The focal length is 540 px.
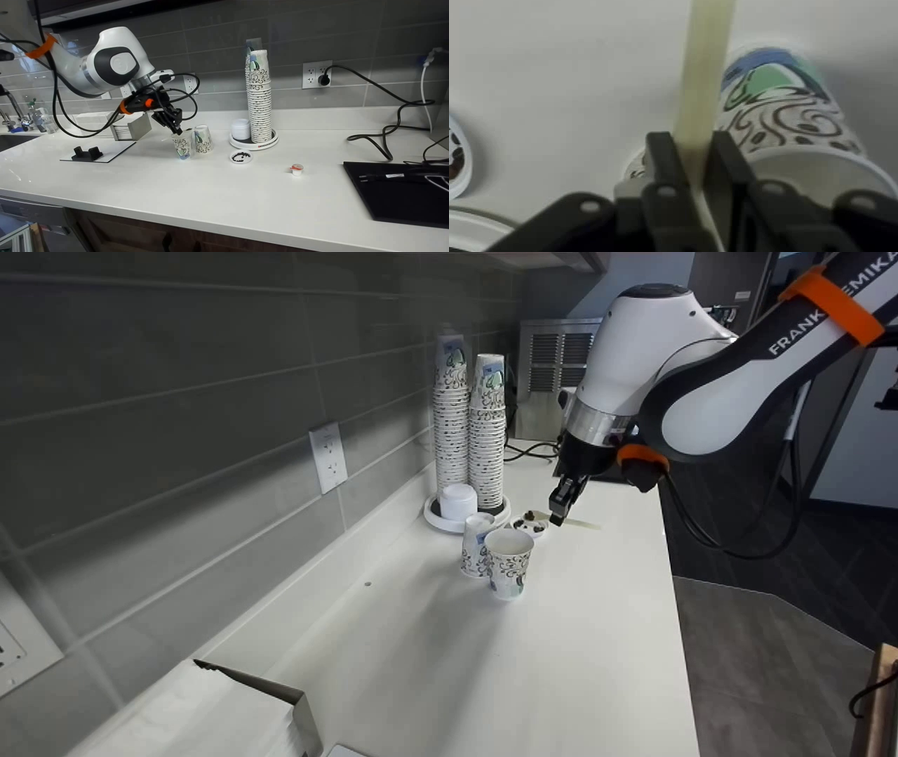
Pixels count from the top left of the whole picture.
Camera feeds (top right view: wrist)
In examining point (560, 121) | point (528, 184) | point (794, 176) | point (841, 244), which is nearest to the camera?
point (841, 244)

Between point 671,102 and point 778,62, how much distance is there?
78mm

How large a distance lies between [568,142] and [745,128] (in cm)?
16.2

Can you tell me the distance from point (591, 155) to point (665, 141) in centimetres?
23.2

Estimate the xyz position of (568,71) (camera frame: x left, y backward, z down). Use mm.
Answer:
(67, -341, -35)

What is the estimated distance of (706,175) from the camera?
0.558 ft

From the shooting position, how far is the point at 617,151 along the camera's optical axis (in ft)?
1.250

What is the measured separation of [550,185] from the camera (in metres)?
0.405

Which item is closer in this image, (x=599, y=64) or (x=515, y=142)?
(x=599, y=64)

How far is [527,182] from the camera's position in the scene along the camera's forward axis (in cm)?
40.3

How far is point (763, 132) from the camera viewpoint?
9.69 inches

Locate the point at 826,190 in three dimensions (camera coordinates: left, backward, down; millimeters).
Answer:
(-58, -223, 25)

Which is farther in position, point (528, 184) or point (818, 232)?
point (528, 184)

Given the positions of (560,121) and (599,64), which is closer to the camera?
(599,64)

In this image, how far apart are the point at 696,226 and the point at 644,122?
0.258m

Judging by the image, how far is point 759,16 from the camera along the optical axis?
0.316 metres

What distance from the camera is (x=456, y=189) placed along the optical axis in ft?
1.300

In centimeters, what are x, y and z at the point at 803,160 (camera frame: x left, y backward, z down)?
(-5.1, -22.8, 1.3)

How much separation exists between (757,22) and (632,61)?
0.077 m

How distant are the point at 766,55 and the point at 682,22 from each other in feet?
0.167

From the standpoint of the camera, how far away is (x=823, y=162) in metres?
0.228

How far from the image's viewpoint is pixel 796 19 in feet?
1.042

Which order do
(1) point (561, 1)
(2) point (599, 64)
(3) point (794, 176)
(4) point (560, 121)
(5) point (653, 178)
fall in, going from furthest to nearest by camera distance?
(4) point (560, 121) > (2) point (599, 64) > (1) point (561, 1) > (3) point (794, 176) > (5) point (653, 178)
